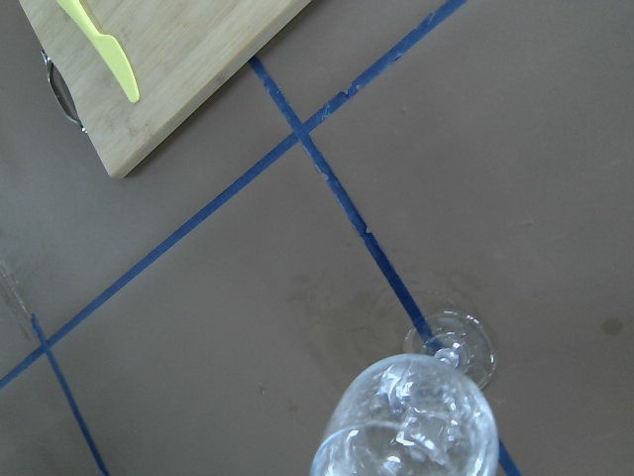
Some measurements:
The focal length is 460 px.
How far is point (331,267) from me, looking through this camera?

Roughly 0.393 metres.

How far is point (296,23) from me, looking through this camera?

Roughly 0.393 metres.

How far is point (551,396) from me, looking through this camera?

Roughly 0.331 metres.

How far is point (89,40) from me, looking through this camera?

Roughly 0.463 metres.

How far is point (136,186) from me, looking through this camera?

Roughly 0.473 metres.

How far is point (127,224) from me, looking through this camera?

Roughly 0.481 metres.

